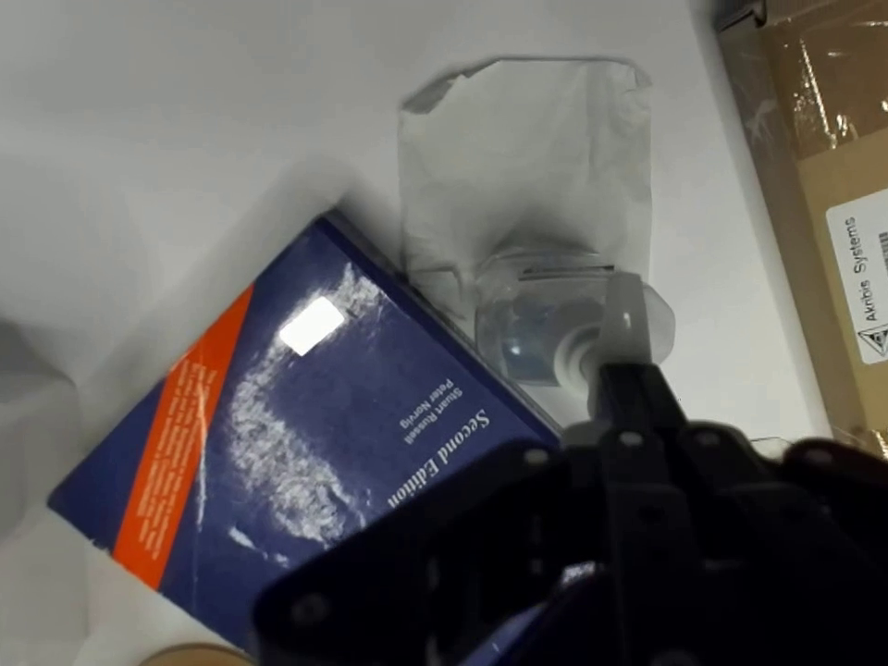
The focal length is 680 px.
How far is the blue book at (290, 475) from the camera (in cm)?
31.5
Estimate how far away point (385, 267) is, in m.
0.297
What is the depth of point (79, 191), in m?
0.311
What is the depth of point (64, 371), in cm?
33.0
